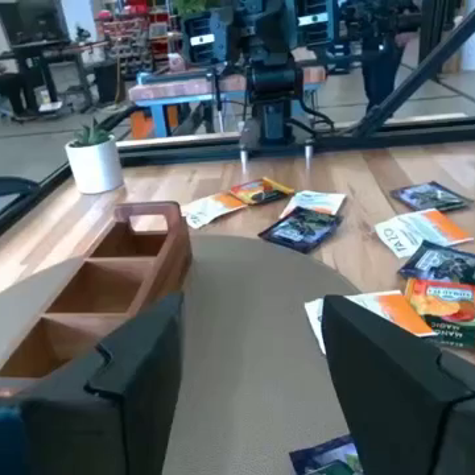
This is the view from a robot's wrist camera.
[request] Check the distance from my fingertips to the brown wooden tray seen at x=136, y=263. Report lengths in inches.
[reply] 11.0 inches
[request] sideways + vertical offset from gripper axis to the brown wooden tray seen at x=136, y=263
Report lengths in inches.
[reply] 3.4 inches left and 3.6 inches down
